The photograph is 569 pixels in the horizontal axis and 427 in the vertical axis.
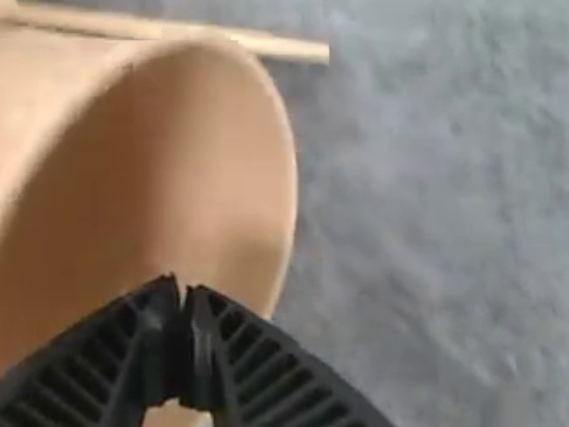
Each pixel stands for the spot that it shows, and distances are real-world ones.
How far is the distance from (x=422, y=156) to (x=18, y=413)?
0.450 feet

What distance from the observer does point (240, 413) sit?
10.4 centimetres

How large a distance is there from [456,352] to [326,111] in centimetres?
6.9

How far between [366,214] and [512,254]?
38 mm

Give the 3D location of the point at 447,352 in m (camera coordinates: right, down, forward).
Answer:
(0.039, 0.034, 0.197)

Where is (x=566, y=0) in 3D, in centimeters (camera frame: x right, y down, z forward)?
(7.9, -6.0, 22.7)

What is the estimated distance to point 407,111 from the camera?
0.692 feet

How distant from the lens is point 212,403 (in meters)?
0.12

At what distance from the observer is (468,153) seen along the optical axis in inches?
8.30

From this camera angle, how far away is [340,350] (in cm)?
19.3

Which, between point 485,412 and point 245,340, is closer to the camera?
point 245,340

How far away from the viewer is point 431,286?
201 millimetres

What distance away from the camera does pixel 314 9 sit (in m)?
0.21

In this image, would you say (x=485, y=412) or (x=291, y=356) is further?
(x=485, y=412)

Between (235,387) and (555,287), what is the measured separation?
0.401ft

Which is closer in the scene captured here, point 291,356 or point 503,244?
point 291,356

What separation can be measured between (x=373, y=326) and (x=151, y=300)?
8.3 centimetres

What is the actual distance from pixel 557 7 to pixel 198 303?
151 mm

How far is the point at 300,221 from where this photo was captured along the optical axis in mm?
200

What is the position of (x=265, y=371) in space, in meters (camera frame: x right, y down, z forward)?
(-0.003, 0.022, 0.111)

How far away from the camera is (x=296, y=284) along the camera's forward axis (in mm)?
196
